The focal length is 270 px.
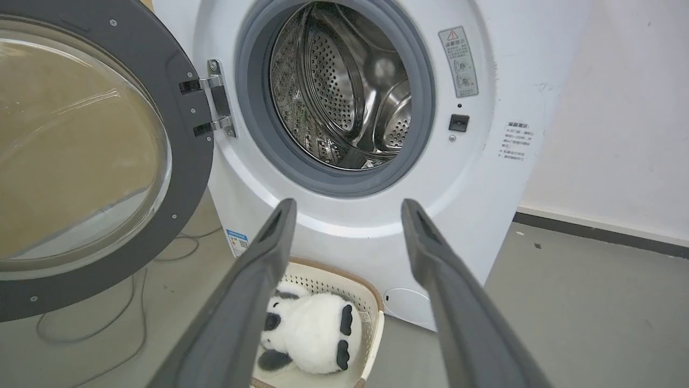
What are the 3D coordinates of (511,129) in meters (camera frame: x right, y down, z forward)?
(0.200, -0.076, 0.308)

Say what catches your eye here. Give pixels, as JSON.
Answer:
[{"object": "cable", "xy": [108, 323]}]

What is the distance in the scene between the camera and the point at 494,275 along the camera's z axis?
0.715 meters

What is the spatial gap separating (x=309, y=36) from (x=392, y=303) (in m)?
0.723

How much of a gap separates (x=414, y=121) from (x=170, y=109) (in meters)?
0.374

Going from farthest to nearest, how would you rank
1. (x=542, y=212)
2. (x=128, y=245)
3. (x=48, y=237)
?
(x=542, y=212) → (x=128, y=245) → (x=48, y=237)

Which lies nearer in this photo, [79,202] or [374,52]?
[79,202]

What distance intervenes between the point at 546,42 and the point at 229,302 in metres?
0.351

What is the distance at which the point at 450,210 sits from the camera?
0.399 metres

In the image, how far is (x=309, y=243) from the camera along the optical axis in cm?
57.0

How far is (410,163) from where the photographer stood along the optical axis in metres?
0.398

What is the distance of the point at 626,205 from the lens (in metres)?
0.722

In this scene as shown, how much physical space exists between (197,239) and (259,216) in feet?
1.409

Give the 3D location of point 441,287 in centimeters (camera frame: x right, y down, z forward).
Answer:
(2.8, 2.7, 7.3)

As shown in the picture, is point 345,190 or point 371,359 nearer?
point 371,359

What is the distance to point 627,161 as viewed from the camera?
2.204ft

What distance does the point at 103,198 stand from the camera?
0.371 metres

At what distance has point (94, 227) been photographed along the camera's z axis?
0.370 m
